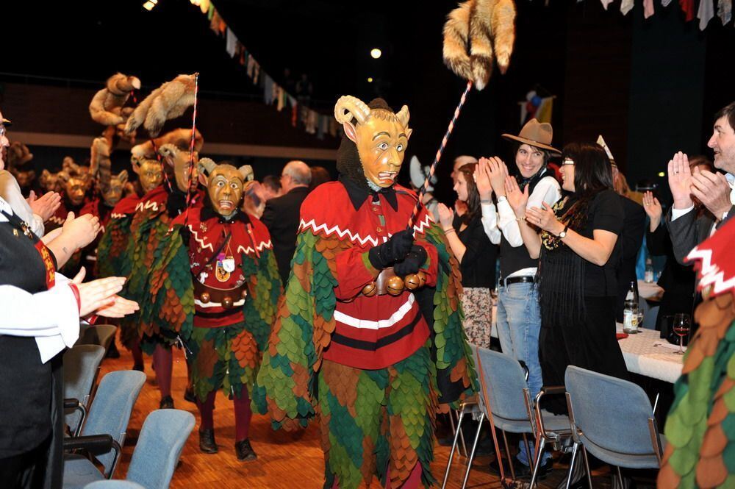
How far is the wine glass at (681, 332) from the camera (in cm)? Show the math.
Edge pixels: (682, 313), (680, 352)
True span: about 17.9 cm
Span in the image = sqrt((682 - 680)^2 + (352 - 313)^2) = 39 px
Focal length: about 730 px
Distance from the camera = focal length * true span / span in the image = 730 * 17.9 / 39 = 335.1 cm
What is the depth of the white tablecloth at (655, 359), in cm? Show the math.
Edge pixels: (622, 355), (683, 355)
True span: about 27.3 cm
Span in the image = 683 - 622 = 61 px
Distance from the camera = focal length * true span / span in the image = 730 * 27.3 / 61 = 326.7 cm
